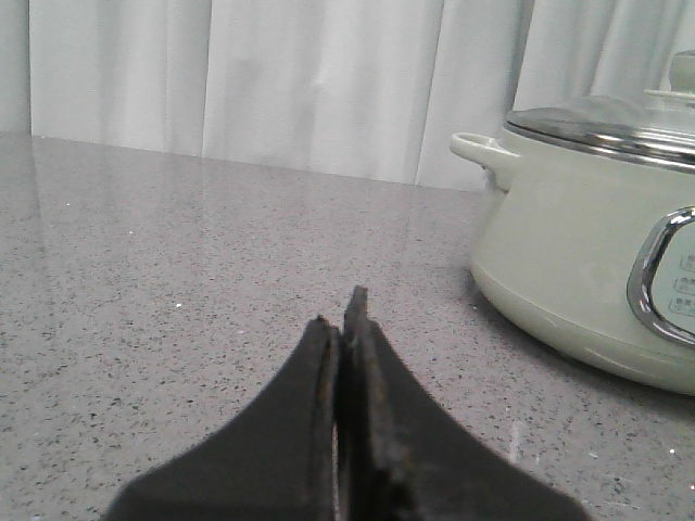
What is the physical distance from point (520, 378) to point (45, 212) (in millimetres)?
432

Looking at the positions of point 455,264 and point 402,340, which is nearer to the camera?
point 402,340

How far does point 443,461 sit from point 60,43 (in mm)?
826

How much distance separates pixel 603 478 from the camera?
0.241 meters

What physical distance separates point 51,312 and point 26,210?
215mm

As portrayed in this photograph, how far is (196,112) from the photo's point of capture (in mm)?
751

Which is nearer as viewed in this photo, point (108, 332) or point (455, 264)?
point (108, 332)

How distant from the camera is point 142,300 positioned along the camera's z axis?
352 millimetres

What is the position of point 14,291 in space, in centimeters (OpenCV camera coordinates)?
(-21.4, 3.5, 34.4)

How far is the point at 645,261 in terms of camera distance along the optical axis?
0.910 feet

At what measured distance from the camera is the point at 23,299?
336 mm

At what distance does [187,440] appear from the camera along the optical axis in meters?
0.235

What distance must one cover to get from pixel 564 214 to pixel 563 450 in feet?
0.416

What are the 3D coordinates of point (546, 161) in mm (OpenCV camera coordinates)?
(117, -44, 315)

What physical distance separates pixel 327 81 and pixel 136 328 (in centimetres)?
50.8

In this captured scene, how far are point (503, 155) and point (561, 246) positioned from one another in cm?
7.0

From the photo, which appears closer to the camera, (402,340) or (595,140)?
(595,140)

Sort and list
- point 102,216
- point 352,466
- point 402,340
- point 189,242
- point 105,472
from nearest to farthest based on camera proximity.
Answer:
point 352,466, point 105,472, point 402,340, point 189,242, point 102,216

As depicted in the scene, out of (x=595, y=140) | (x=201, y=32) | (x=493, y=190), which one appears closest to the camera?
(x=595, y=140)

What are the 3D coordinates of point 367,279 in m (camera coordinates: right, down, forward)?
(0.015, 0.035, 0.426)

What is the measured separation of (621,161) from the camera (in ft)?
0.925

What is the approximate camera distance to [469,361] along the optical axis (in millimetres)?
323

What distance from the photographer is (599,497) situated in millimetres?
229
